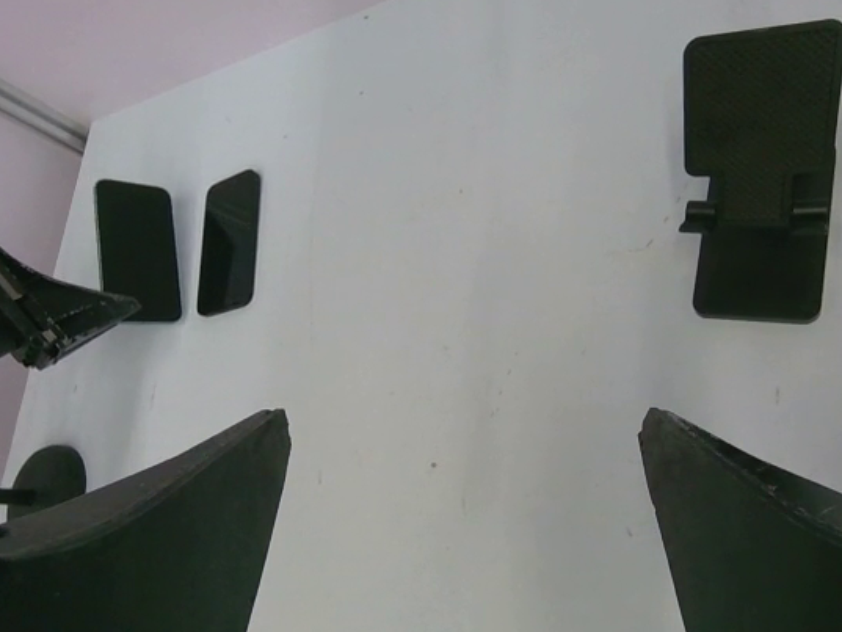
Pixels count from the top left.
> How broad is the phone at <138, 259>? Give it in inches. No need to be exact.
3 in
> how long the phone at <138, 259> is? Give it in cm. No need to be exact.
14 cm
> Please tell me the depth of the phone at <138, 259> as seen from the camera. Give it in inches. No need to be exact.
24 in
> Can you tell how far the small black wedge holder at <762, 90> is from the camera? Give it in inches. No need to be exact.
11 in
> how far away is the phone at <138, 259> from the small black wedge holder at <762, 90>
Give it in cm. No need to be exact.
57 cm
